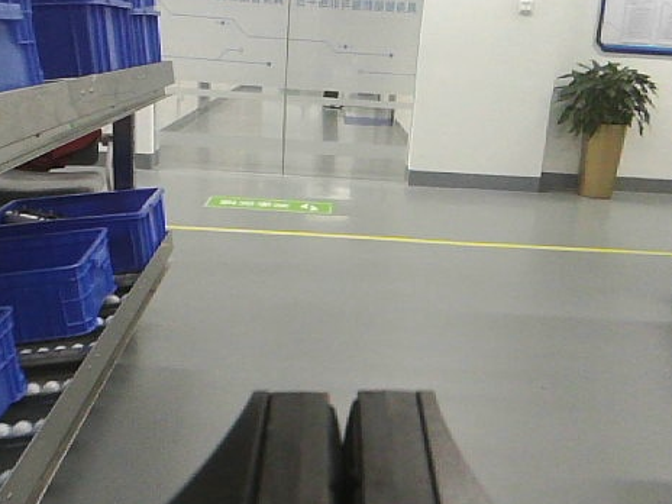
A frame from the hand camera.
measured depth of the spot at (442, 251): 3.55m
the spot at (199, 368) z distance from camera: 2.19m
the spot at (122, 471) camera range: 1.67m
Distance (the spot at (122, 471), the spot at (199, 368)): 0.54m
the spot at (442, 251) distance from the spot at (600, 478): 1.87m
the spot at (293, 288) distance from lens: 2.91m
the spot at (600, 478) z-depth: 1.77m
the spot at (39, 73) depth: 1.21m
